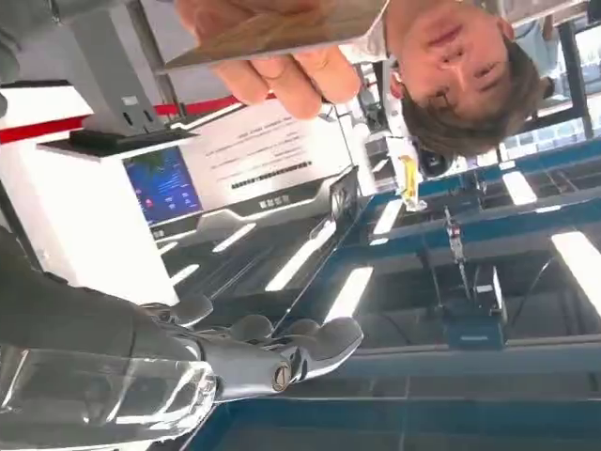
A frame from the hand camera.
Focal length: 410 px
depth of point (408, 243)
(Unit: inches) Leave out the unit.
134.7
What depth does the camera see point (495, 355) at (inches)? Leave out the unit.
73.9
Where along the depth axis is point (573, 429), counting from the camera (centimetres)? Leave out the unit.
156.2
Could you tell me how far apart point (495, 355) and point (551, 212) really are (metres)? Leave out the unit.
1.360
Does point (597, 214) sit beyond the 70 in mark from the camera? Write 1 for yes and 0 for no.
1
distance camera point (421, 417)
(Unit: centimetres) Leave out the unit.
182.9
